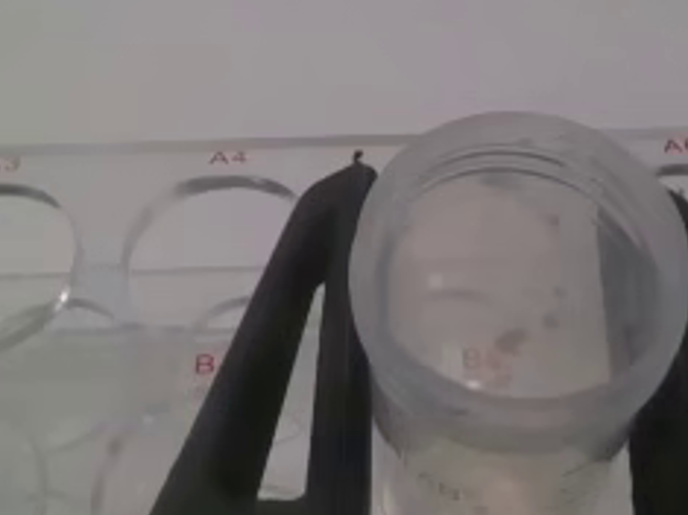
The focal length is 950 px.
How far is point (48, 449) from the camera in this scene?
0.444ft

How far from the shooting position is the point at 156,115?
0.246 m

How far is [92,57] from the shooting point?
0.256 m

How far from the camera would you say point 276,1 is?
0.266 m

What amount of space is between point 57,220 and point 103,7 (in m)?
0.136

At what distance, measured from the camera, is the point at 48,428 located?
0.137 meters

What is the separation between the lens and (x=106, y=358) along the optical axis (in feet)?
0.461

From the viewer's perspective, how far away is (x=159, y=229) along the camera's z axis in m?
0.146

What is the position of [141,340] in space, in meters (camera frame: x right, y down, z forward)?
(-0.029, 0.012, 0.141)

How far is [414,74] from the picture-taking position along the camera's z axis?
252 mm

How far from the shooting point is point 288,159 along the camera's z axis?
15.0cm

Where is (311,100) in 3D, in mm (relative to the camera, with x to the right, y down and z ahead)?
(-8, -41, 248)

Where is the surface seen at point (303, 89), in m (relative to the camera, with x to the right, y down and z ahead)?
(-0.010, -0.044, 0.250)

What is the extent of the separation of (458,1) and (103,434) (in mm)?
174
